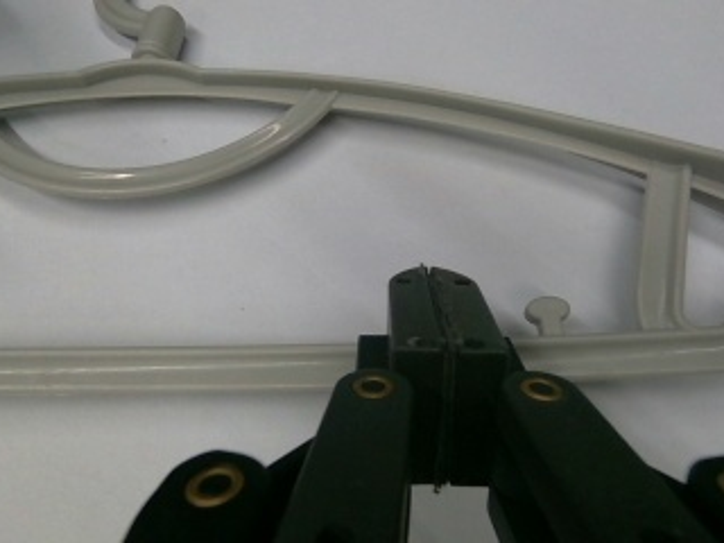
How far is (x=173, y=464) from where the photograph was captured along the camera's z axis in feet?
0.385

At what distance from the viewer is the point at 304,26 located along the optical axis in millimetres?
189

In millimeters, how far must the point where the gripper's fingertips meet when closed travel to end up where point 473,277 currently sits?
31

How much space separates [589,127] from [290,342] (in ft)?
0.364

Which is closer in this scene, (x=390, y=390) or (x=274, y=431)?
(x=390, y=390)

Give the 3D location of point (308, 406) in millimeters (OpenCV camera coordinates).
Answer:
(-11, 28, 101)

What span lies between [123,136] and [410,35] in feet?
0.357

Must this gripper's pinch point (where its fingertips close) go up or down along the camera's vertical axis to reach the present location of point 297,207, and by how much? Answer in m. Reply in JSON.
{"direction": "up", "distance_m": 0.026}

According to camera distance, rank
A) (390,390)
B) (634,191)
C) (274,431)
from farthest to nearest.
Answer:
(634,191) > (274,431) > (390,390)

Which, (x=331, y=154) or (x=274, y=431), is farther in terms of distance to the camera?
(x=331, y=154)

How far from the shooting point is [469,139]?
0.159 m

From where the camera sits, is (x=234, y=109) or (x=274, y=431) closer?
(x=274, y=431)

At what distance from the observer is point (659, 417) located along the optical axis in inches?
4.31

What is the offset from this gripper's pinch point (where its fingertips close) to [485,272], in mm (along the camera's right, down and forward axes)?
(22, -6, 25)

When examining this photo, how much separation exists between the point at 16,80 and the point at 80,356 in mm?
108

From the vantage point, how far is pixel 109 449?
12.0 centimetres

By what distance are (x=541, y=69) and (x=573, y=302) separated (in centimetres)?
9.1

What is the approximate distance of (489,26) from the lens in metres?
0.184

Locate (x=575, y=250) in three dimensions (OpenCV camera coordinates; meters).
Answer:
(0.061, -0.006, 0.139)

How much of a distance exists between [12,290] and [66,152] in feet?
0.164

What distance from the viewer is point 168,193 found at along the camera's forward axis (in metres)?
0.152

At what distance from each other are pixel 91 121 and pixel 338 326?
11.5 centimetres

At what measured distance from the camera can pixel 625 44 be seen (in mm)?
177

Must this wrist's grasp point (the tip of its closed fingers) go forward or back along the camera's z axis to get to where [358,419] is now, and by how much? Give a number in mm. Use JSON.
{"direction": "back", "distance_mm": 49}

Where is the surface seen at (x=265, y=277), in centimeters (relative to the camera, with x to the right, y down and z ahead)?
(-2.7, 0.2, 13.9)

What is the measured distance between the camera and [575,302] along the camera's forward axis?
131mm

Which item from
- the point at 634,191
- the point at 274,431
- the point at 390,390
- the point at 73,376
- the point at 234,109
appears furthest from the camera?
the point at 234,109
